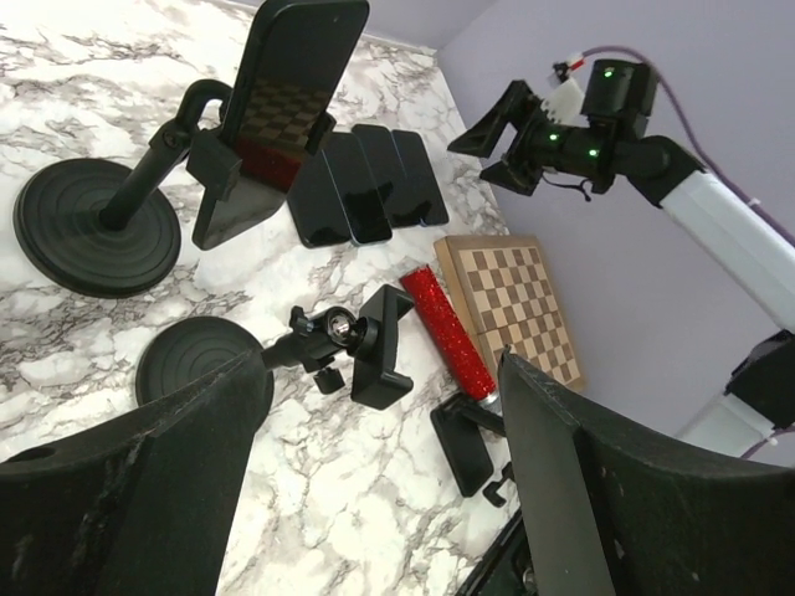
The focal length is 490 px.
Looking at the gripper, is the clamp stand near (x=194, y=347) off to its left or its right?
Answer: left
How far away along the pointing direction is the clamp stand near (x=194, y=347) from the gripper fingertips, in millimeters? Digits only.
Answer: 140
